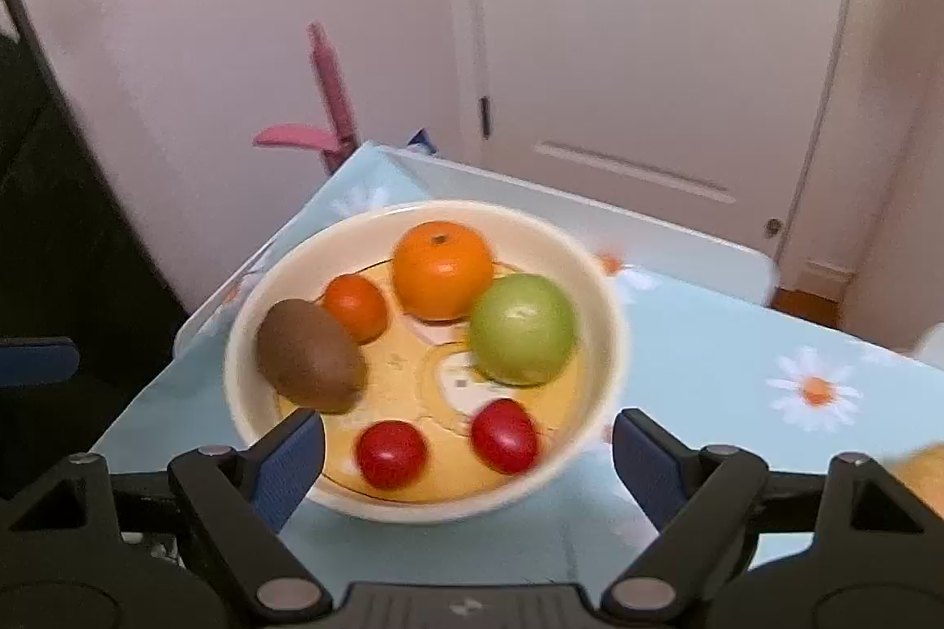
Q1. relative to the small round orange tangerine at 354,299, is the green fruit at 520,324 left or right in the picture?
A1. right

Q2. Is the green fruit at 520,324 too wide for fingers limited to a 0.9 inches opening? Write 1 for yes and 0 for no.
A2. 1

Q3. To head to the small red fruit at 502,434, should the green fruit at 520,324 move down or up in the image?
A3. down

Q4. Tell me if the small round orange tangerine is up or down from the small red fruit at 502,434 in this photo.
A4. up

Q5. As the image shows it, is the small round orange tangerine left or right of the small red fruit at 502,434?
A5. left

